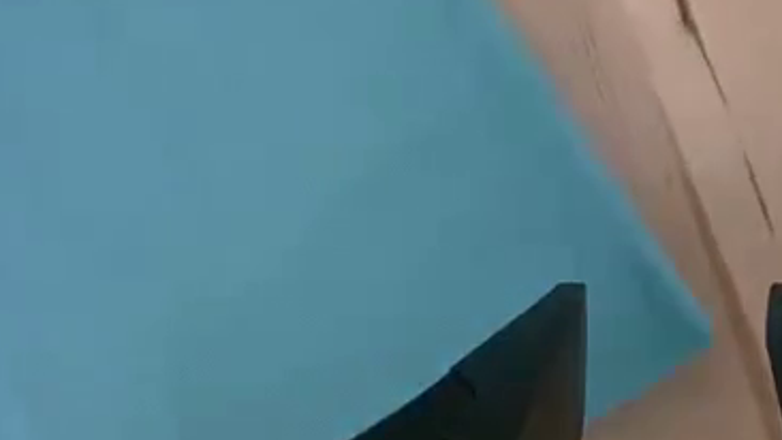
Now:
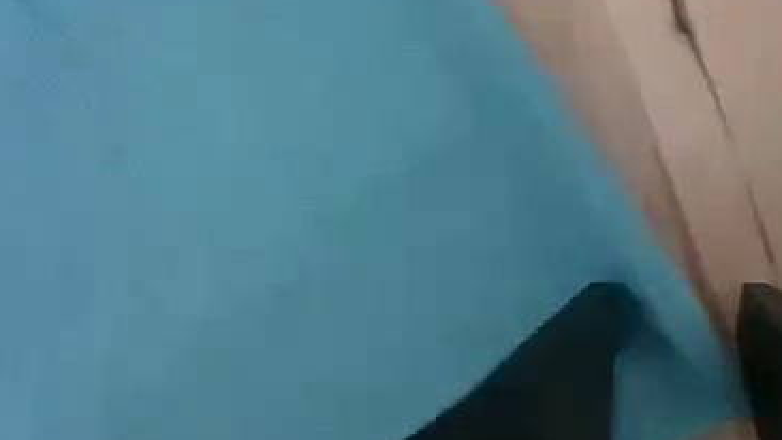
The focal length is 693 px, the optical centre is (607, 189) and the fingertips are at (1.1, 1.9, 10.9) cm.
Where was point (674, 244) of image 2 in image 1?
[688, 210]
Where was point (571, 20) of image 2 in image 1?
[595, 15]
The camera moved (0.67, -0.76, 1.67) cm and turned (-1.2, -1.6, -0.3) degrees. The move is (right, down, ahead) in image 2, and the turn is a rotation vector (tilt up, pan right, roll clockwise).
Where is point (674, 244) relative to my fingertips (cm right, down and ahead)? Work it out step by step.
In image 1: (688, 210)
Lens distortion: small
Corrected for the turn = (688, 210) rotated by (1.2, 1.6, 0.3) degrees = (708, 196)
Parallax in y = 196 - 244 = -48 px
Pixels from centre = 196 - 189 = 7 px
Depth = (focal length × move down - pixels from centre × move ahead) / parallax = (693 × (-0.76) - 7 × 1.67) / (-48) = (-526.68 - 11.69) / (-48) = -538.37 / (-48) = 11.2 cm
Right of the camera = (x - centre x) × depth / focal length = (674 - 607) × 11.2 / 693 = 1.1 cm
Down from the camera = (y - centre y) × depth / focal length = (244 - 189) × 11.2 / 693 = 0.9 cm
Offset = (right, down, depth) - fingertips = (1.1, 0.9, 11.2) - (1.1, 1.9, 10.9) = (0.0, -1.0, 0.3) cm
Between the fingers? maybe
